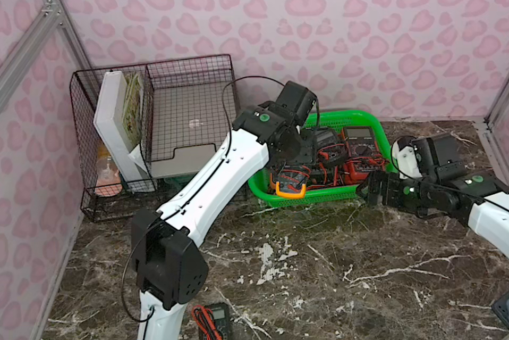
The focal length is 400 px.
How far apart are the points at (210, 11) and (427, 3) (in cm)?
53.8
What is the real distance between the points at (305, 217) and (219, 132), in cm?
31.0
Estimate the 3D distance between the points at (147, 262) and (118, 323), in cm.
42.1
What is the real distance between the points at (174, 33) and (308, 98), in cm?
52.6
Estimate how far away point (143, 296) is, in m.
0.574
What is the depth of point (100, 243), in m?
0.979
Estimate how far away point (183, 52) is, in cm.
108.3
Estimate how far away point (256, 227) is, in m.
1.008
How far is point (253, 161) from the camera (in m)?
0.585
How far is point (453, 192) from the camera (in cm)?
59.6
